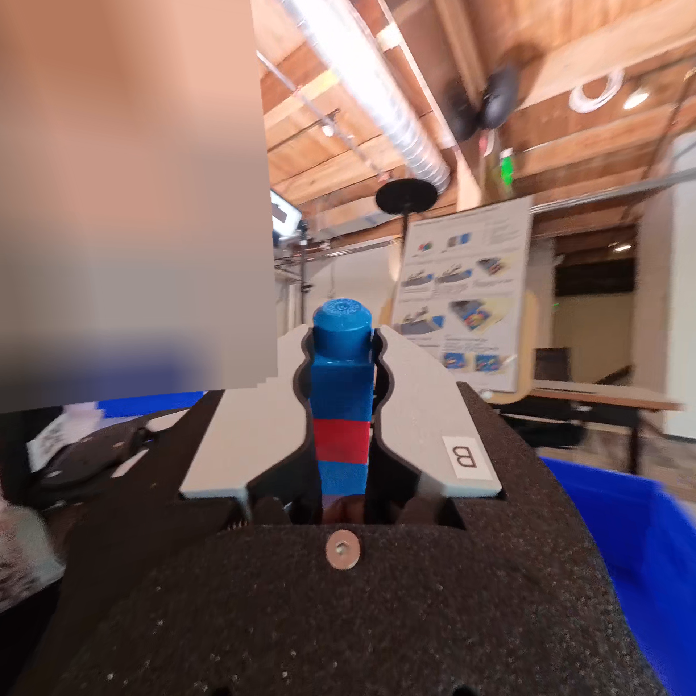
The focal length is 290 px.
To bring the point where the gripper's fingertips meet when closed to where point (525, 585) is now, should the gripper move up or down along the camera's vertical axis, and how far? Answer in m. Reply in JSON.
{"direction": "down", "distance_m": 0.046}

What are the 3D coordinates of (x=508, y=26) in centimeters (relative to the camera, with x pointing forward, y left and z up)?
(226.8, -124.3, 249.6)

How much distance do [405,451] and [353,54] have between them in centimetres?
243.3

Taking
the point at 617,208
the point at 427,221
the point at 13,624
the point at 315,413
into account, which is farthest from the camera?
the point at 617,208

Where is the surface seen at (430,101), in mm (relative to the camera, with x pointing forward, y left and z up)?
(1692, -480, 1429)

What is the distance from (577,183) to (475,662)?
594.2 centimetres

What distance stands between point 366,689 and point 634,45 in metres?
3.75

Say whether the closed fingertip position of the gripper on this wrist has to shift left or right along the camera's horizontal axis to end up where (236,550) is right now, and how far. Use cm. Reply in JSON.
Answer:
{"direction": "left", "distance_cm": 1.7}

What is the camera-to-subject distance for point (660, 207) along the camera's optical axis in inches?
149.38

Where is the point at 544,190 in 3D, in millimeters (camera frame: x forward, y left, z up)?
(4510, -3032, 2427)

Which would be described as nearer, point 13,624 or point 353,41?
point 13,624

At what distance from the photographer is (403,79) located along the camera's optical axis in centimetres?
264.8

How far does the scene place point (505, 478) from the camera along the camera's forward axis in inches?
2.60

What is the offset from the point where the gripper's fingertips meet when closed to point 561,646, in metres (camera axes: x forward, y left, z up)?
(-0.104, -0.031, -0.050)

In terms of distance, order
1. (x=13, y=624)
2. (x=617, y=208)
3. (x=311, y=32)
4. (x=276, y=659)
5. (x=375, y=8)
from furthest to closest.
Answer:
(x=617, y=208) > (x=375, y=8) > (x=311, y=32) > (x=13, y=624) > (x=276, y=659)

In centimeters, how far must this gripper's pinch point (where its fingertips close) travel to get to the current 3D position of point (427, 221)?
73.4

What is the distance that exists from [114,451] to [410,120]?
283.7 centimetres

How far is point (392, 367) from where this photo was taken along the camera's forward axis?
10.0 cm

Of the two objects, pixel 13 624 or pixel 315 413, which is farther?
pixel 13 624

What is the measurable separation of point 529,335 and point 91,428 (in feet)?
3.35

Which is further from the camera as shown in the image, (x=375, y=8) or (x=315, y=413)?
(x=375, y=8)

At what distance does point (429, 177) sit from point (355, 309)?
3325mm

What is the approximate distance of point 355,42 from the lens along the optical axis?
5.562ft

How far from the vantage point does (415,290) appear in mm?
716

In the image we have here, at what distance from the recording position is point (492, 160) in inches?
119.33

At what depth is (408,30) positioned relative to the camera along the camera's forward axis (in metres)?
1.40

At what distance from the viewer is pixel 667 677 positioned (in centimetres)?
21.7
